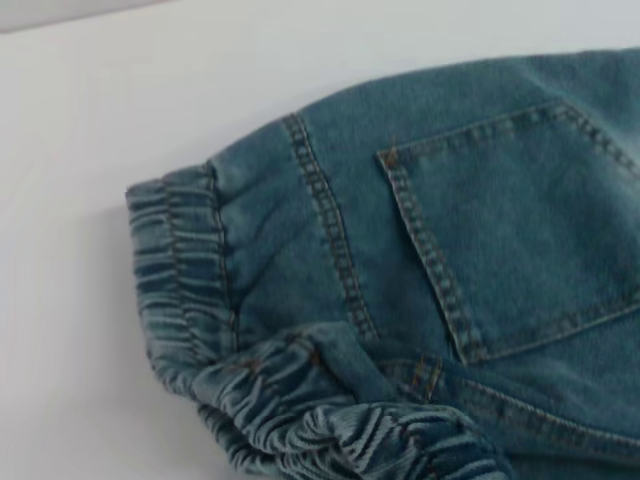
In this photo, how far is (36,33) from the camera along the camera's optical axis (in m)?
0.386

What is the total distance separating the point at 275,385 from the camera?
0.907ft

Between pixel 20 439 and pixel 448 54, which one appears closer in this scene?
pixel 20 439

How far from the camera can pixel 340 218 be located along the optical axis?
33.0 cm

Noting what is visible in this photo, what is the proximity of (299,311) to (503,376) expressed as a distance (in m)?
0.104

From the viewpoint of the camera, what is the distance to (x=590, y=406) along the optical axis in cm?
29.1

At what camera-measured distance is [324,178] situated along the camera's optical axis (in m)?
0.338

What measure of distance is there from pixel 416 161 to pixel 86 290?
19.2 centimetres

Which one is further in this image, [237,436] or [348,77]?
[348,77]

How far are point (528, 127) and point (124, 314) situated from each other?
0.823ft

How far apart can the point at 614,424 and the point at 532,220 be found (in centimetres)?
11.1

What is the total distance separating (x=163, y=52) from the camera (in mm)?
384

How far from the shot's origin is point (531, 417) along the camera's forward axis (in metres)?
0.287

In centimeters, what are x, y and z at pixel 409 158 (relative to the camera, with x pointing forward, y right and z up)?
(34.7, 5.5, 4.9)

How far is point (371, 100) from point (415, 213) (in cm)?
7.6

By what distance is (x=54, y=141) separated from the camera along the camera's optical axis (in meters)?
0.353

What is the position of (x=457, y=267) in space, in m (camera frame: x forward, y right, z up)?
(0.322, 0.076, -0.013)

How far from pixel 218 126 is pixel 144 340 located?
13.4 cm

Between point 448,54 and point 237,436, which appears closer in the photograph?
point 237,436

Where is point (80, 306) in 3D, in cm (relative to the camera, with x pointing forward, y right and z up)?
(31.2, -11.8, -3.2)

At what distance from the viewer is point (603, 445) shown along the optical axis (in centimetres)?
28.5
